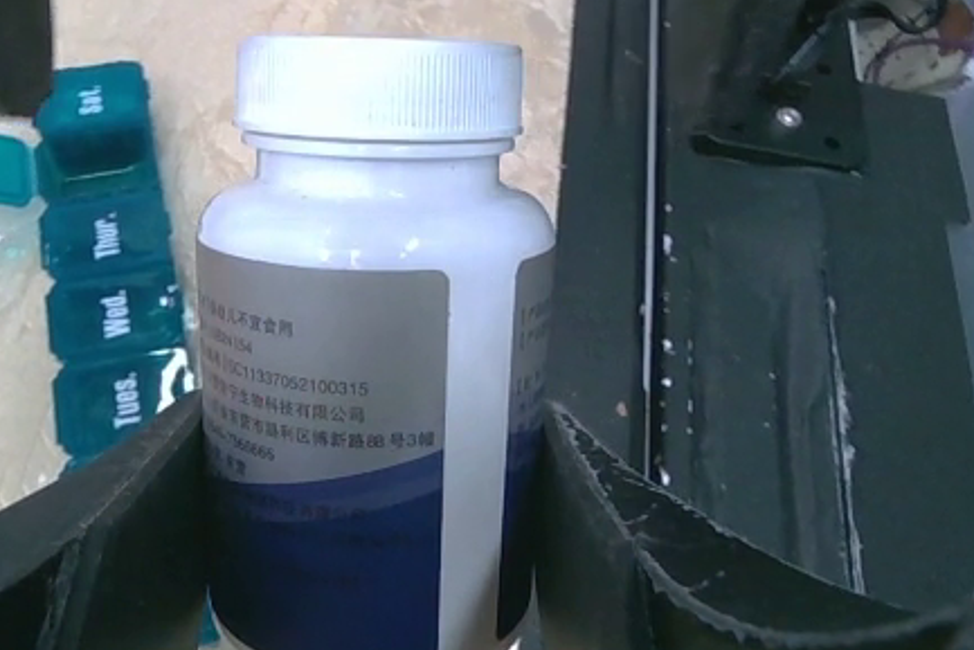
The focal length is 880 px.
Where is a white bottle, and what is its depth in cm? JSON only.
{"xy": [365, 405], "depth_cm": 10.6}
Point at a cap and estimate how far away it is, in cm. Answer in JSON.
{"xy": [379, 91], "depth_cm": 10.3}
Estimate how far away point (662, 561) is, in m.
0.082
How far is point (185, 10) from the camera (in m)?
0.359
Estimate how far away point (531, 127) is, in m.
0.352
